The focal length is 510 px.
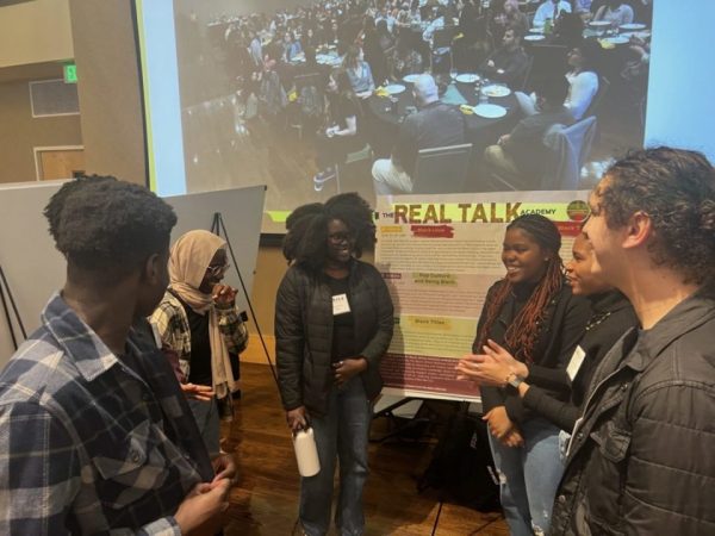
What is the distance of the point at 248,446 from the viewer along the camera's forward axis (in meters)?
2.98

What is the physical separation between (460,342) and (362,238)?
642mm

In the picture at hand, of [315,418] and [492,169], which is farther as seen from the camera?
[492,169]

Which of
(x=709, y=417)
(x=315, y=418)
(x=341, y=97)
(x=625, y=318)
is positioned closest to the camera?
(x=709, y=417)

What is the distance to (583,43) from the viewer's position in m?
2.71

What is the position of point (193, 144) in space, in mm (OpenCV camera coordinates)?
(-1221, -919, 3820)

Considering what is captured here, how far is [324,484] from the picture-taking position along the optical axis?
1976 millimetres

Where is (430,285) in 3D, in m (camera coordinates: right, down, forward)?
(0.33, 0.08, 2.34)

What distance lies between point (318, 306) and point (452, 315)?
690 mm

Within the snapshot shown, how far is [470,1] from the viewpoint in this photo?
9.53 ft

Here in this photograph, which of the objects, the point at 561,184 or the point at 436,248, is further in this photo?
the point at 561,184

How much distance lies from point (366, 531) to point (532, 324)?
1.24m

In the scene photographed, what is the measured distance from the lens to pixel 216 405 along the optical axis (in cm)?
211

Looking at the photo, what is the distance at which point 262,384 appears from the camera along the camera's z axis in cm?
380

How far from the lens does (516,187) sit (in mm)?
2973

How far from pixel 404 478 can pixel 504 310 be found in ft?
4.29

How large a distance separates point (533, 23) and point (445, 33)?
489 mm

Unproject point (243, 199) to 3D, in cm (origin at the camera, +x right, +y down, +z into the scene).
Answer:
(-60, -36, 269)

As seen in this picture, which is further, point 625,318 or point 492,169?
point 492,169

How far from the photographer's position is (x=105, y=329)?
0.89 m

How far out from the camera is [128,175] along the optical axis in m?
4.04

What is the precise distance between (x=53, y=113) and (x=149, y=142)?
2.30m

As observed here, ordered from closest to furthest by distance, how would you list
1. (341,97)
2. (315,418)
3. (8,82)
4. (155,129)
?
(315,418)
(341,97)
(155,129)
(8,82)
